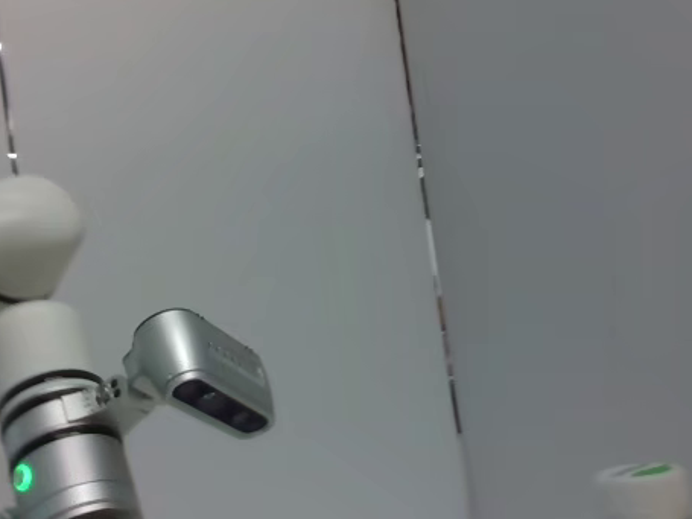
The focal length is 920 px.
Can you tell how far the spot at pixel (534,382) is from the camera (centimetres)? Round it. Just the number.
83
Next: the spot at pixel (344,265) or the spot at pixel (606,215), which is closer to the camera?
spot at pixel (606,215)
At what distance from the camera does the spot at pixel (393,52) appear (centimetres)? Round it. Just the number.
97
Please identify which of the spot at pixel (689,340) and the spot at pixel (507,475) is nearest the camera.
spot at pixel (689,340)
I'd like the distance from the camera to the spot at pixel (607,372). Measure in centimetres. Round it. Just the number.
74
